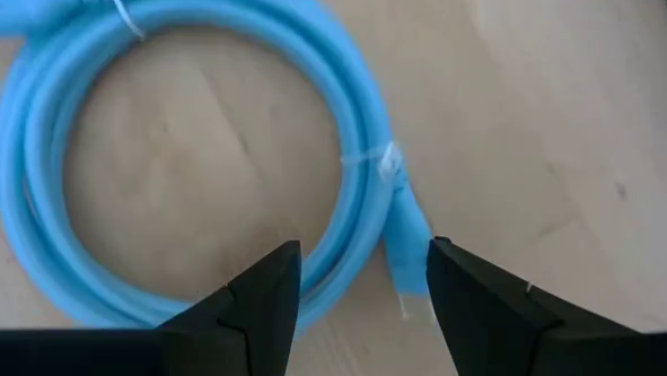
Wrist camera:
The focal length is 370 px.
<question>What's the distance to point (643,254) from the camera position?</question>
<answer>~0.124 meters</answer>
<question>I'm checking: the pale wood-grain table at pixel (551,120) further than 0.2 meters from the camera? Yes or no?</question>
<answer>no</answer>
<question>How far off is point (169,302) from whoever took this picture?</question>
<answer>~0.115 meters</answer>
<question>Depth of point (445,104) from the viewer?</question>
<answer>~0.124 meters</answer>
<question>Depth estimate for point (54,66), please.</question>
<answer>~0.109 meters</answer>
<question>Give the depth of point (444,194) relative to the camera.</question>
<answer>~0.124 meters</answer>
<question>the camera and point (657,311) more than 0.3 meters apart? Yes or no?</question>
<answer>no</answer>
